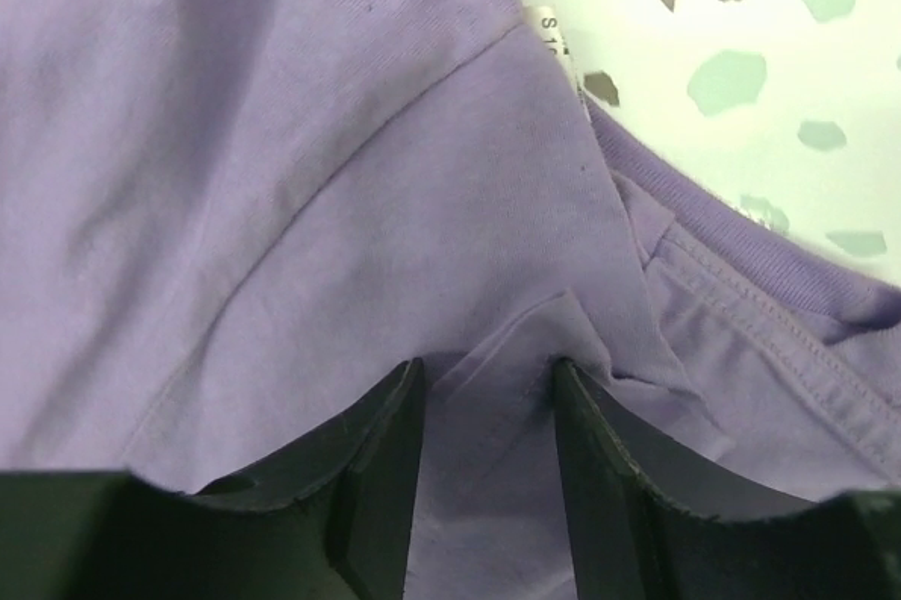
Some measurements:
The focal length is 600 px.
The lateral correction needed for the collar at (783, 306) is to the right.
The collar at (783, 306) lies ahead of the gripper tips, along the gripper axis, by 12 mm.
